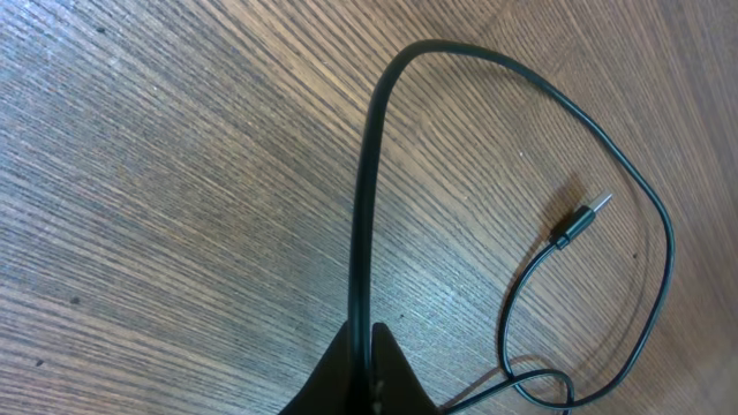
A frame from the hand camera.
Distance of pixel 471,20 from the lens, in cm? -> 13.4 cm
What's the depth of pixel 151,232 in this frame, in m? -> 0.105 m
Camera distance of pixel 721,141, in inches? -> 9.1 in
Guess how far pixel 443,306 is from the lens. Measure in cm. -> 16.1 cm
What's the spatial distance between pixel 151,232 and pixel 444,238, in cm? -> 10.4 cm
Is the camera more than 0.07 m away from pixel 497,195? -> yes
